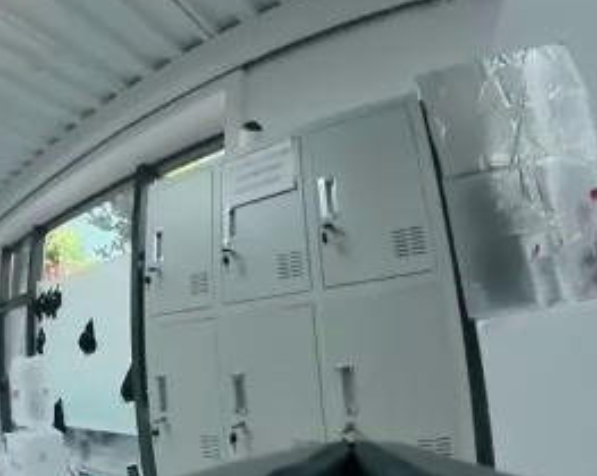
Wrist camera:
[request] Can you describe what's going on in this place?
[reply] A bank of pale metal lockers stands against a wall under a ribbed ceiling, seen at a tilt. To the left are dark-framed windows with greenery outside and a pale panel with dark patches in front of them. On the right, shiny plastic-wrapped items are stacked beside the lockers.
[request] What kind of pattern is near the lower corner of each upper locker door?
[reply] Each one has a small group of short horizontal vent slots.
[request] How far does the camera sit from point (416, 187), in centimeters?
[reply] ~73.5 centimeters
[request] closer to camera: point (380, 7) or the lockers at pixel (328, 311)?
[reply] The lockers at pixel (328, 311)
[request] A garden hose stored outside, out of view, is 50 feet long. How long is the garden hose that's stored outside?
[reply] The garden hose is 50 feet long.
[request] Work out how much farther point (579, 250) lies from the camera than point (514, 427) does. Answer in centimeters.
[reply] ~10.4 centimeters
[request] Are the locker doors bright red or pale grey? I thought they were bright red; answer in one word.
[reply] Grey.
